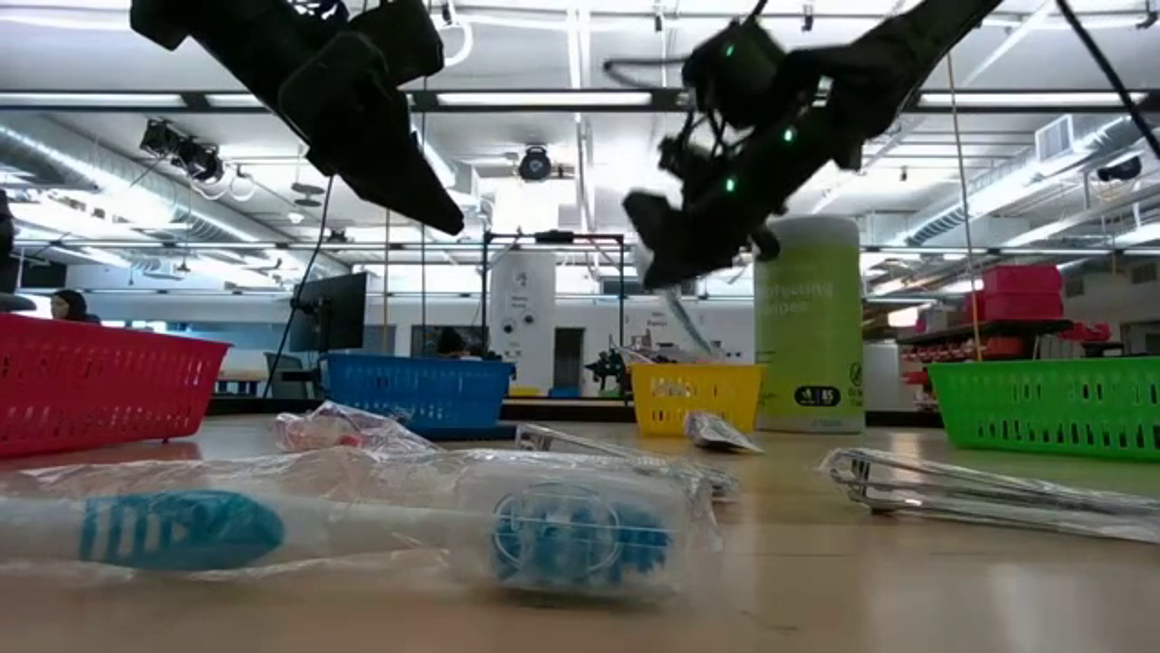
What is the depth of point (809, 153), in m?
0.438
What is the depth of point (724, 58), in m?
0.458
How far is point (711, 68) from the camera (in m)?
0.465
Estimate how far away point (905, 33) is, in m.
0.422
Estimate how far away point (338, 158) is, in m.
0.323
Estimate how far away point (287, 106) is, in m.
0.281
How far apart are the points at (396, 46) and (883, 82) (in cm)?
33.0
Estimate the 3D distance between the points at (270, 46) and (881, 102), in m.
0.403
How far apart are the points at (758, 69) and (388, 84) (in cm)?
27.1
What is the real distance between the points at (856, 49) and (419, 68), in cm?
30.4
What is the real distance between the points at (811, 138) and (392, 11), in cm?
29.6
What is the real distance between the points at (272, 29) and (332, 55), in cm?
8.9
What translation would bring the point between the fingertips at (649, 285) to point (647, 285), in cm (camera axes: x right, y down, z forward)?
-0.3, 0.1, -0.8
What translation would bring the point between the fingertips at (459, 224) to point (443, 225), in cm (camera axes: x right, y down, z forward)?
-1.4, -0.2, 1.6
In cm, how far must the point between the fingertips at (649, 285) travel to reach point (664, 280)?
3.4
